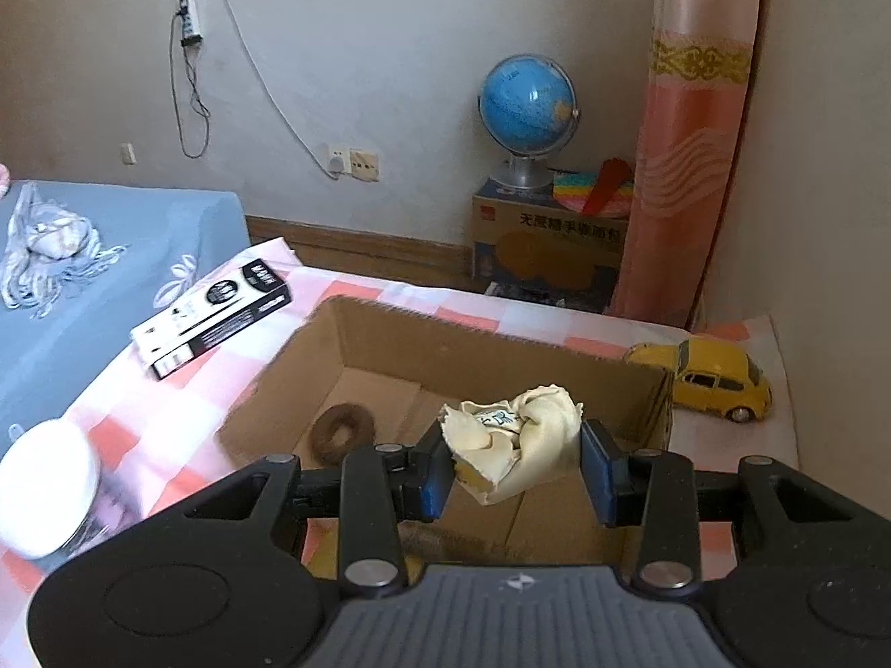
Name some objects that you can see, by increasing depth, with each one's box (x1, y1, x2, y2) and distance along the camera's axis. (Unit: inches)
1. brown tape roll: [309, 404, 376, 467]; 12.0 in
2. yellow toy car: [624, 338, 772, 423]; 12.8 in
3. cardboard box: [218, 298, 672, 565]; 13.3 in
4. cardboard box: [131, 259, 292, 380]; 14.9 in
5. blue globe: [479, 54, 579, 157]; 35.9 in
6. cardboard box: [472, 179, 628, 312]; 40.8 in

